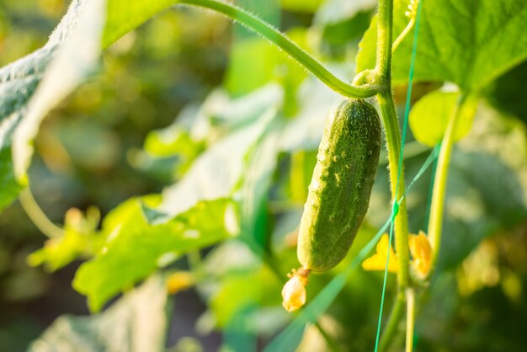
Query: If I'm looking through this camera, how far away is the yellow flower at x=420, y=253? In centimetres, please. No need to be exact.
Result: Close to 58cm.
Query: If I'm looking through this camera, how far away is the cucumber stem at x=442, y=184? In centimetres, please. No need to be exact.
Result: Close to 63cm.
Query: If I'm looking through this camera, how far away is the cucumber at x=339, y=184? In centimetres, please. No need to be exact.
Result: Close to 52cm.
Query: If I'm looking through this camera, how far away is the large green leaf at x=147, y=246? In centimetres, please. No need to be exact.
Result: Close to 75cm.
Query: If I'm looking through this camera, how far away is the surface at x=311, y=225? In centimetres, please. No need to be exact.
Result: Close to 53cm.
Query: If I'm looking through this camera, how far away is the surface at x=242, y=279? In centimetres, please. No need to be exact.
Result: Close to 100cm.
